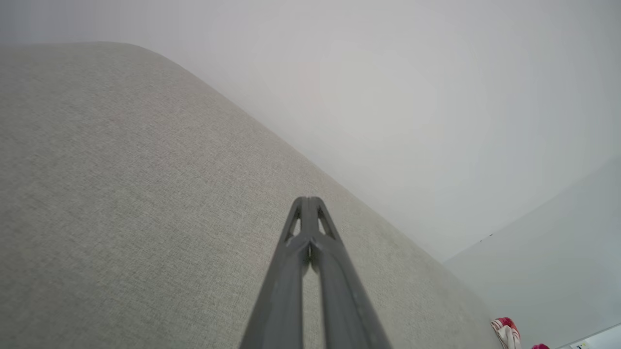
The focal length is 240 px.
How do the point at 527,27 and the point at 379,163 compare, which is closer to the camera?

The point at 527,27.

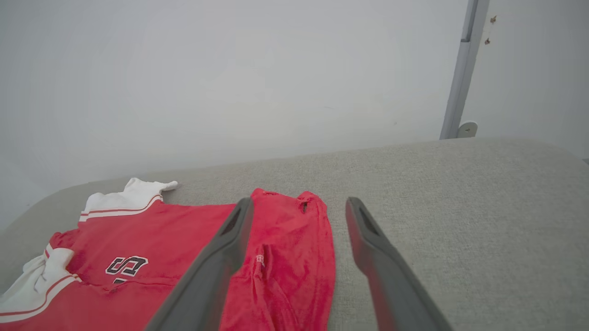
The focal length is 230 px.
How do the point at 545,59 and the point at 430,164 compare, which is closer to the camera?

The point at 430,164.

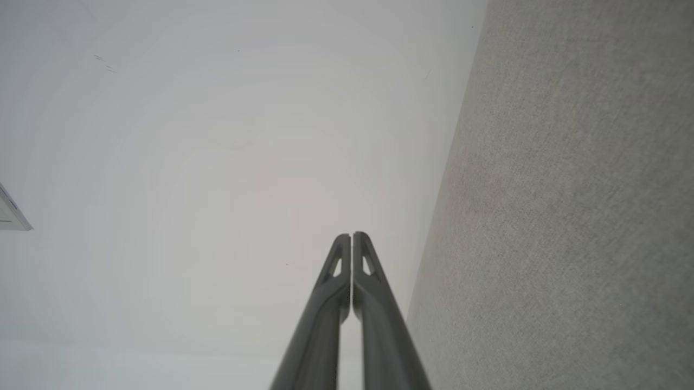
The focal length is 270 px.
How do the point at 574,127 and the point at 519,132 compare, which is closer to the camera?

The point at 574,127.

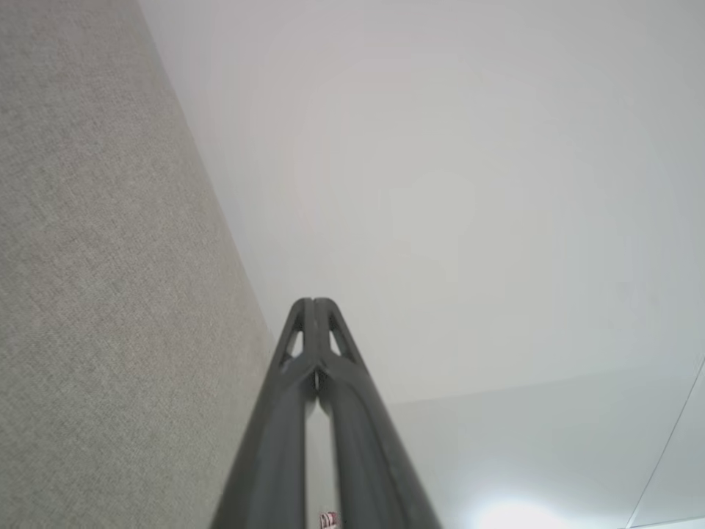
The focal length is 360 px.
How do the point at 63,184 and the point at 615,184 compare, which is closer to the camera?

The point at 63,184.

